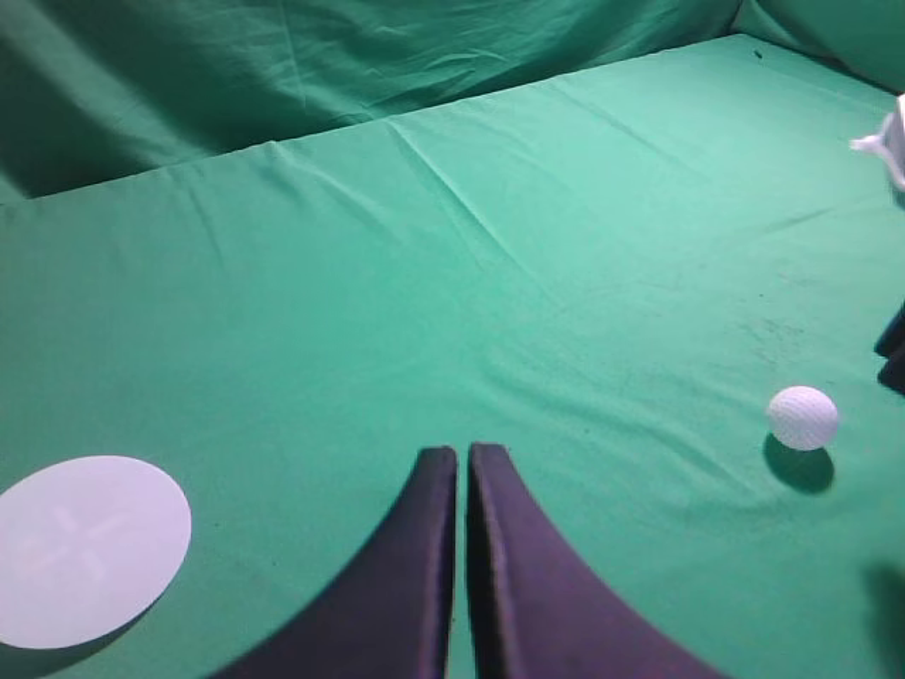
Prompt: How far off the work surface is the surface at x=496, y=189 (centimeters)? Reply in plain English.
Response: The surface at x=496, y=189 is 0.0 cm above the work surface.

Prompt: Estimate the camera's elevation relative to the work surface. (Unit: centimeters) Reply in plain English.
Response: The camera is 36.8 cm above the work surface.

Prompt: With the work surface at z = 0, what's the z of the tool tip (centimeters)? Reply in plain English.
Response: To bring its tips level with the work surface, the hand must descend 26.2 cm.

